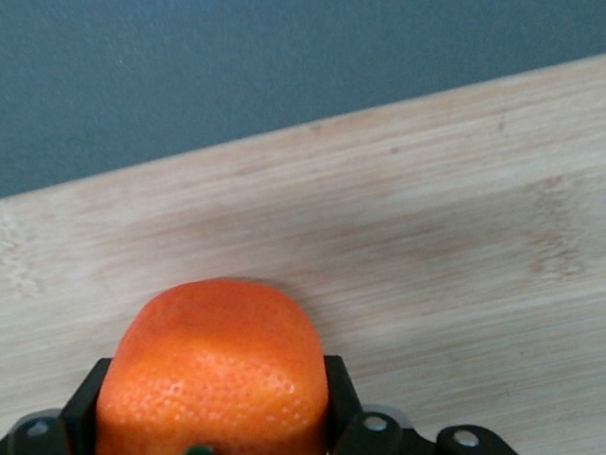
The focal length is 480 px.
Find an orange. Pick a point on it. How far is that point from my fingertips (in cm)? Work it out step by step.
Where the fingertips would meet: at (221, 398), depth ≈ 16.4 cm
Orange: at (211, 415), depth ≈ 11.2 cm
Forward = object depth - fingertip depth = 11.2 - 16.4 = -5.2 cm
Right of the fingertips ≈ 0.1 cm
Down from the fingertips ≈ -1.6 cm
Total distance = √(forward² + right² + down²) = √((-5.2)² + 0.1² + (-1.6)²) = 5.4 cm
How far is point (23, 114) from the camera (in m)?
0.171
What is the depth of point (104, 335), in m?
0.171
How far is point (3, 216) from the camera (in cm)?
16.4
